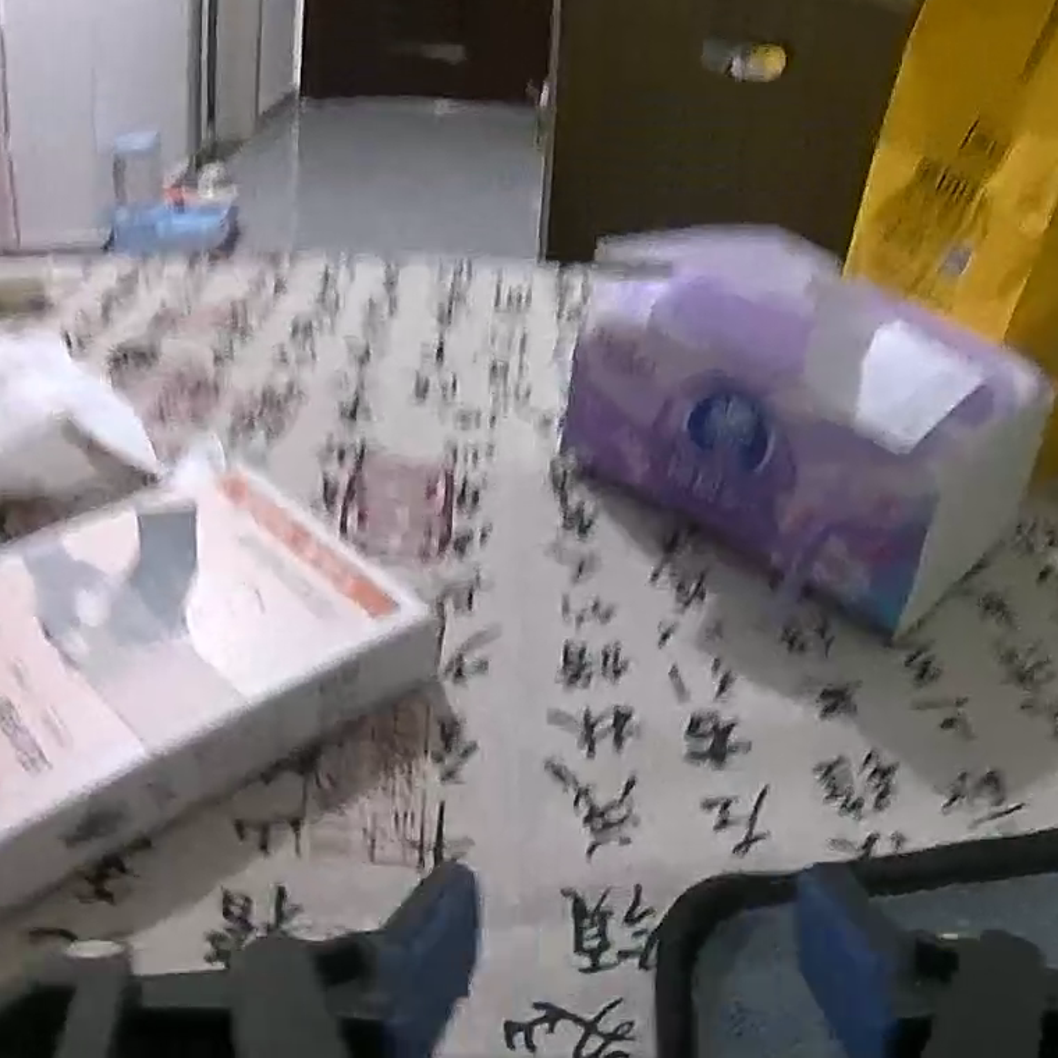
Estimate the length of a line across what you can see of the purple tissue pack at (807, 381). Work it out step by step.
Actual size ≈ 8.9 cm
Edges: (723, 543), (860, 282)
Apparent size = √((860 - 723)² + (543 - 282)²) = 295 px
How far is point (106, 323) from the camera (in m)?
0.405
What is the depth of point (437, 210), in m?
2.860
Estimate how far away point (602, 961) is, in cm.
20.4
